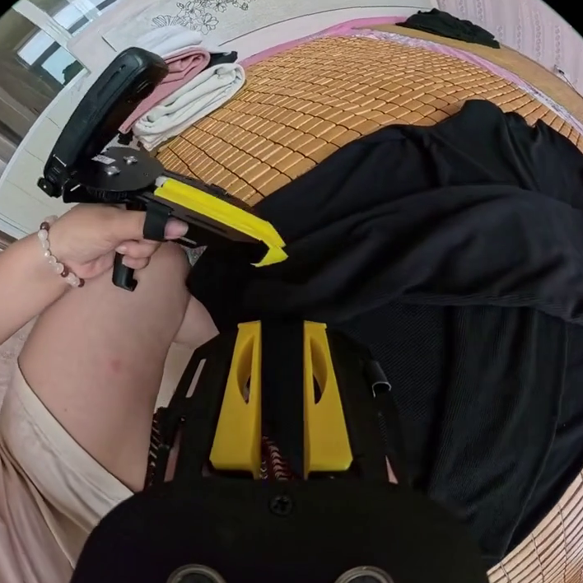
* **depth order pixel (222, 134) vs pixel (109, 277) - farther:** pixel (222, 134)
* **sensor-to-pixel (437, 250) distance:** 6.8 inches
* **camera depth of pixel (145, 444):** 7.6 inches
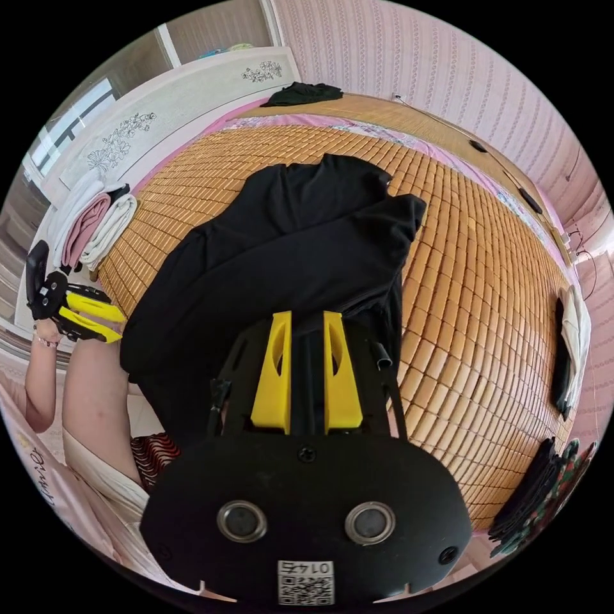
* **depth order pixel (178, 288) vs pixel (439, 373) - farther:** pixel (178, 288)
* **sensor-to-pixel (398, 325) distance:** 7.7 inches
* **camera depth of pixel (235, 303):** 9.1 inches
